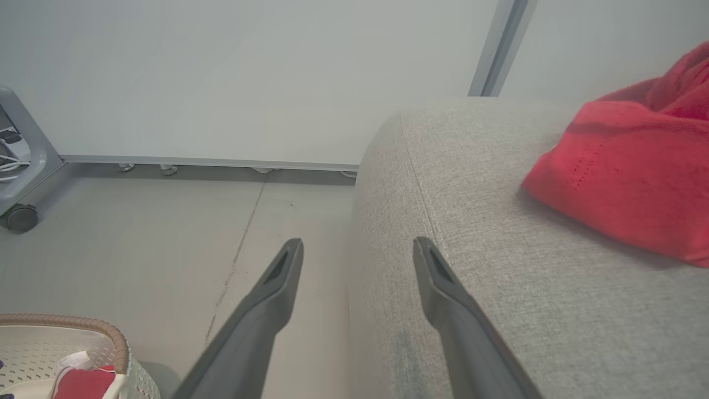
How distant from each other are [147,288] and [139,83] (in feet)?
1.32

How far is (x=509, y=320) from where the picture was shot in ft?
0.40

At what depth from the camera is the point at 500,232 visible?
6.00 inches

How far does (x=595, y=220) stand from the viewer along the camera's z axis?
134mm

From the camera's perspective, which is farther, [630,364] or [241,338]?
[630,364]

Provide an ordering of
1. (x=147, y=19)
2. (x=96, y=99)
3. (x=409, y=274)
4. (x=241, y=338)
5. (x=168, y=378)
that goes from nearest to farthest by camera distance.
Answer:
(x=241, y=338)
(x=409, y=274)
(x=168, y=378)
(x=147, y=19)
(x=96, y=99)

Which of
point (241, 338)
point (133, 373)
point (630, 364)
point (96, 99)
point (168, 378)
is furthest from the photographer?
point (96, 99)

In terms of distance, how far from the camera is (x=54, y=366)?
0.33 meters

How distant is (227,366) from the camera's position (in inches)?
2.38

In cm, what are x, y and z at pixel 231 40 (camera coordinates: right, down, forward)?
(-22.3, -32.9, 48.5)

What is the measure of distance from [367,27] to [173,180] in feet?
1.98

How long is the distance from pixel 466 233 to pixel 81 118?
808mm

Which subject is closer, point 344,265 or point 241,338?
point 241,338

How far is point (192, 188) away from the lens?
70.0cm

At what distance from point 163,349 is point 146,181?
48.7cm

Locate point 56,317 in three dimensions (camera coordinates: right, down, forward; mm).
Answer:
(-332, 106, 287)

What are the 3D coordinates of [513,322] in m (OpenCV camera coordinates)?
(0.071, 0.045, 0.120)

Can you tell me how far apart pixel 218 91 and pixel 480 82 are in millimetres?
538

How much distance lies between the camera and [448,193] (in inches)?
7.40

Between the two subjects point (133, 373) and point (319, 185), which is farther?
point (319, 185)

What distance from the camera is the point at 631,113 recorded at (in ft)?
0.39

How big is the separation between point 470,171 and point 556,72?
55.4 centimetres

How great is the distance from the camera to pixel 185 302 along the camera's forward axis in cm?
47.8
